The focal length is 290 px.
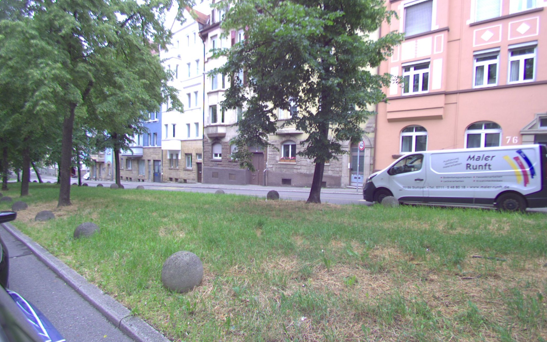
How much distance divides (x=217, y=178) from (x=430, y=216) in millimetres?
23736

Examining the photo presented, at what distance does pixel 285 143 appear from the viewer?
23113 mm

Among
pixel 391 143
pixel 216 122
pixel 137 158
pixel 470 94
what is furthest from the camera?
pixel 137 158

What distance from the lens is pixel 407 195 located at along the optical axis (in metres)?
9.86

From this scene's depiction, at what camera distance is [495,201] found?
326 inches

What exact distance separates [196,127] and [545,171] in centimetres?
2860

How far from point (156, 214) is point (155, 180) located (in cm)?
3166

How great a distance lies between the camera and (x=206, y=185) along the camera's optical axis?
96.9ft

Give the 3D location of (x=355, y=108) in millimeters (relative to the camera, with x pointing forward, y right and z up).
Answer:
(7281, 2026, 1508)

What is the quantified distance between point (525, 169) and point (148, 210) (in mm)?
10452

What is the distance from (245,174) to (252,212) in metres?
18.2

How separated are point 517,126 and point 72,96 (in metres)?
17.7

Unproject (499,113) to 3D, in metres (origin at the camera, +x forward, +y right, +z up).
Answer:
(14.14, 10.71, 2.64)

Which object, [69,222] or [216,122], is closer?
[69,222]

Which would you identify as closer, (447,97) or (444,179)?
(444,179)

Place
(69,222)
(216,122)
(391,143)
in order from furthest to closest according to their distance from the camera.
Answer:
(216,122), (391,143), (69,222)

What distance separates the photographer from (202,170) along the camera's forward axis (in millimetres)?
30083

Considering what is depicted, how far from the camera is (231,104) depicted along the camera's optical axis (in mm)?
7783

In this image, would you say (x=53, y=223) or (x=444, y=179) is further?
(x=444, y=179)

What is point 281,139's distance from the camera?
907 inches

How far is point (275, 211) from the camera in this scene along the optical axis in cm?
749

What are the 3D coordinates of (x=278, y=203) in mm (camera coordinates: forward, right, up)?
(9522, 144, -1016)

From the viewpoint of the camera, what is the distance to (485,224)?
211 inches
